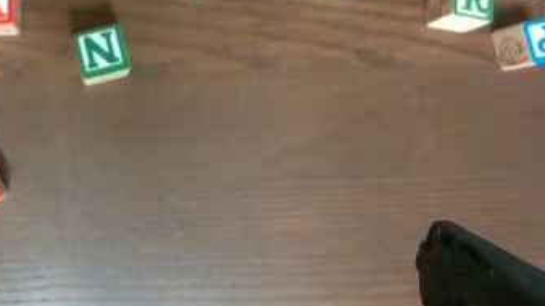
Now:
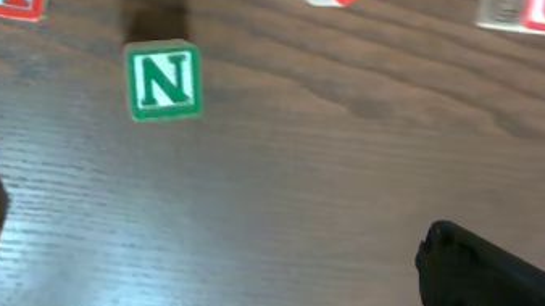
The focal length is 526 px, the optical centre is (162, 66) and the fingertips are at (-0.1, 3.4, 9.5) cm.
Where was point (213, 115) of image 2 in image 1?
[146, 82]
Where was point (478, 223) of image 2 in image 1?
[370, 138]
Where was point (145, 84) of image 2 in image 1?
[88, 54]
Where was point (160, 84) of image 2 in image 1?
[98, 52]
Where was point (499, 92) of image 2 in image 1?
[353, 36]
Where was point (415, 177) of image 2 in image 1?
[311, 108]
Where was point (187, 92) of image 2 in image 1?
[117, 55]
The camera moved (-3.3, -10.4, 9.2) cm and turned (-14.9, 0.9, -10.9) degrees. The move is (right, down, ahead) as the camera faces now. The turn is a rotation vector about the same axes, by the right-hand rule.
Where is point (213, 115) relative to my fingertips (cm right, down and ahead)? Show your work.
In image 1: (146, 82)
Lens distortion: small
With the camera's turn undone = (146, 82) rotated by (14.9, -0.9, 10.9) degrees = (148, -60)
Shift in y = -60 - 115 = -175 px
Pixels from centre = -60 - 66 = -126 px
Depth = (focal length * move down - pixels from centre * move ahead) / shift = (526 * (-10.4) - (-126) * 9.2) / (-175) = (-5470.4 - (-1159.2)) / (-175) = -4311.2 / (-175) = 24.6 cm
Right of the camera = (x - centre x) * depth / focal length = (213 - 162) * 24.6 / 526 = 2.4 cm
Down from the camera = (y - centre y) * depth / focal length = (115 - 66) * 24.6 / 526 = 2.3 cm
From the fingertips = (right, down, depth) - fingertips = (2.4, 2.3, 24.6) - (-0.1, 3.4, 9.5) = (2.5, -1.1, 15.1) cm
Between the fingers? no
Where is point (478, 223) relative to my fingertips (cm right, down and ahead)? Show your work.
In image 1: (370, 138)
Lens distortion: small
With the camera's turn undone = (370, 138) rotated by (14.9, -0.9, 10.9) degrees = (354, 38)
Shift in y = 38 - 223 = -185 px
Pixels from centre = 38 - 66 = -28 px
Depth = (focal length * move down - pixels from centre * move ahead) / shift = (526 * (-10.4) - (-28) * 9.2) / (-185) = (-5470.4 - (-257.6)) / (-185) = -5212.8 / (-185) = 28.2 cm
Right of the camera ≈ 17.1 cm
Down from the camera ≈ 8.5 cm
From the fingertips = (right, down, depth) - fingertips = (17.1, 8.5, 28.2) - (-0.1, 3.4, 9.5) = (17.2, 5.1, 18.7) cm
Between the fingers? no
